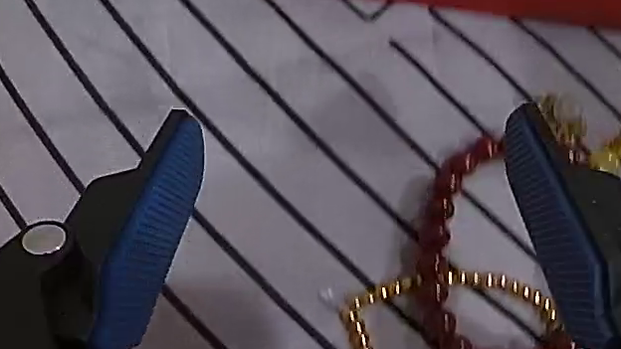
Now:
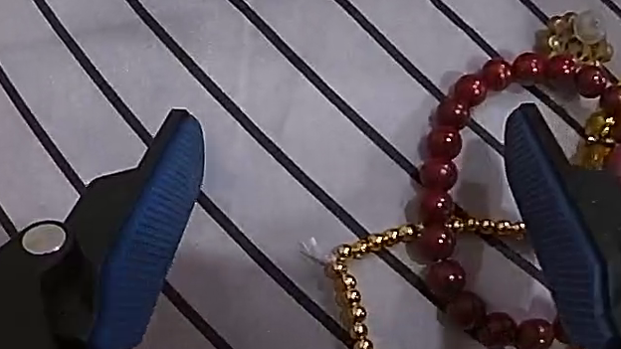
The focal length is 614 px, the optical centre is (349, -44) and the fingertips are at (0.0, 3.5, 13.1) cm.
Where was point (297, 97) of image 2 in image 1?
[312, 166]
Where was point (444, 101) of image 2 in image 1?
[439, 172]
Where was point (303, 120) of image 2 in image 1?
[317, 186]
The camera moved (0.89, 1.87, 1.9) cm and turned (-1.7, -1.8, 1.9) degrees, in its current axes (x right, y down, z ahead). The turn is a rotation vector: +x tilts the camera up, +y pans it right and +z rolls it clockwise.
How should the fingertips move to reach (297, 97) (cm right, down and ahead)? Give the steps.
Same point in image 1: (312, 166)
Lens distortion: too large to triangulate
Depth ~ 13.3 cm
Right of the camera = (x - centre x) * depth / focal length = (297 - 349) * 13.3 / 614 = -1.1 cm
Down from the camera = (y - centre y) * depth / focal length = (97 - (-44)) * 13.3 / 614 = 3.1 cm
From the fingertips = (right, down, depth) - fingertips = (-1.1, 3.1, 13.3) - (0.0, 3.5, 13.1) = (-1.1, -0.4, 0.2) cm
Between the fingers? yes
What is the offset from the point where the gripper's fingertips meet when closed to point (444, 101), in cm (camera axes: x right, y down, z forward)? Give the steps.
Same point in image 1: (439, 172)
Lens distortion: too large to triangulate
Depth ~ 13.3 cm
Right of the camera ~ 2.1 cm
Down from the camera ~ 3.3 cm
From the fingertips = (right, down, depth) - fingertips = (2.1, 3.3, 13.3) - (0.0, 3.5, 13.1) = (2.1, -0.2, 0.2) cm
Between the fingers? maybe
